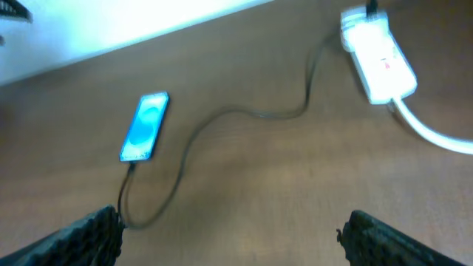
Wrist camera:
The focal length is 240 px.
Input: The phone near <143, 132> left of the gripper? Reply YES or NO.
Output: YES.
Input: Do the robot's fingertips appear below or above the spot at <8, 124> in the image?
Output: Below.
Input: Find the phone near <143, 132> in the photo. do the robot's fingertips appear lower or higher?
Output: Lower.
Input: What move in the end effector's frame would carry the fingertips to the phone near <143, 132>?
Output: Left: 7.3 inches; down: 5.1 inches; forward: 14.4 inches.
